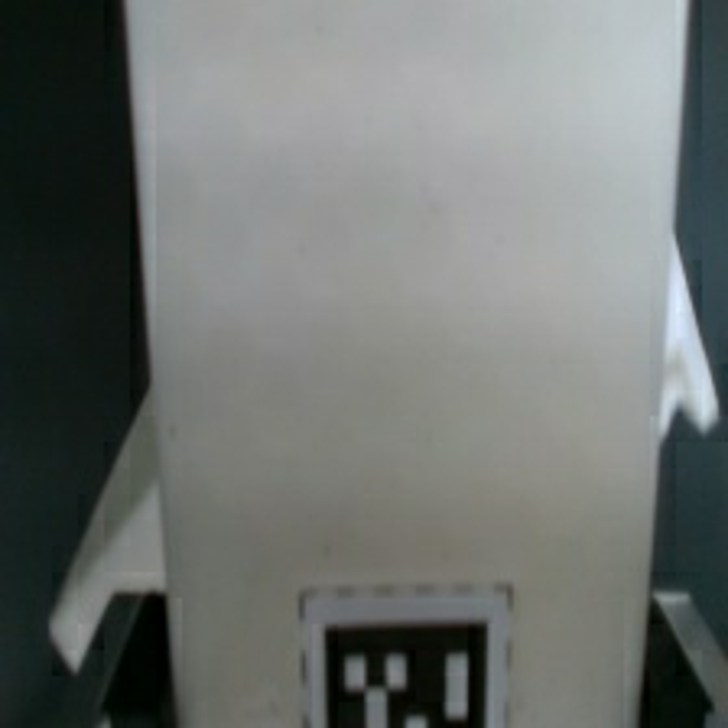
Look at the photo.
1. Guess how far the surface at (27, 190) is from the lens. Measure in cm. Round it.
about 22 centimeters
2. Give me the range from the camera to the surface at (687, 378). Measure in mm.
about 240 millimeters
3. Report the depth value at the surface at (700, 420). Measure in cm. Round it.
about 25 centimeters
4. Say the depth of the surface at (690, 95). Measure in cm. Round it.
about 22 centimeters
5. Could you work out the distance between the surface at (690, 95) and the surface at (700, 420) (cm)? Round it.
about 9 centimeters
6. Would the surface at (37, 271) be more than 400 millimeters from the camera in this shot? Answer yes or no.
no
